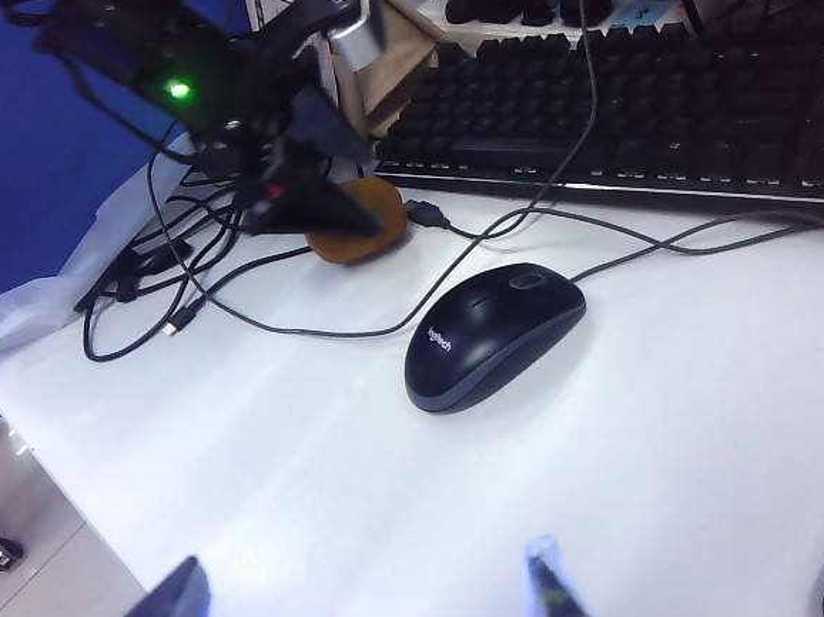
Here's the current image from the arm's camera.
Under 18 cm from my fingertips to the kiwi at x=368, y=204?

nope

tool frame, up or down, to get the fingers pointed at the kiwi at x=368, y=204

down

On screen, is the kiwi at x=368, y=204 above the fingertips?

yep

